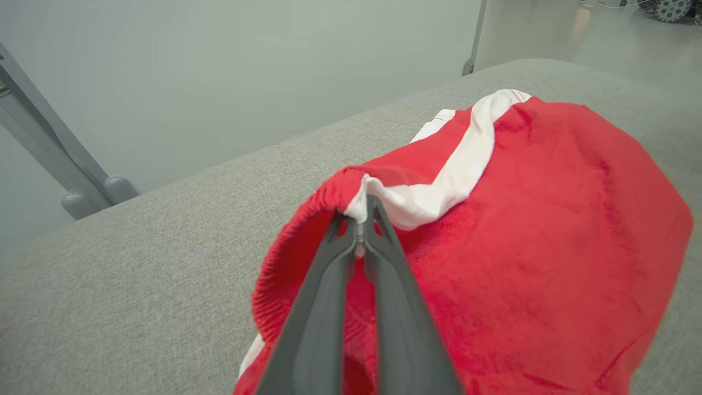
distance the surface at (465, 85) and the surface at (398, 107)
A: 4 inches B: 3 inches
A
distance the surface at (225, 166) and the surface at (111, 252)
A: 5 inches B: 17 inches C: 2 inches D: 9 inches
A
distance the surface at (420, 155) and the surface at (528, 187)
A: 6 inches B: 3 inches C: 11 inches
B
farther from camera: the surface at (225, 166) or the surface at (398, 107)?
A: the surface at (398, 107) B: the surface at (225, 166)
A
From this vantage point, how far off is the surface at (528, 187)?
A: 3 inches B: 7 inches C: 14 inches
B
Find the distance between the surface at (111, 252) and the camera.
A: 4 inches B: 7 inches
B
Give me the depth of the surface at (465, 85).
A: 14 inches B: 8 inches
A
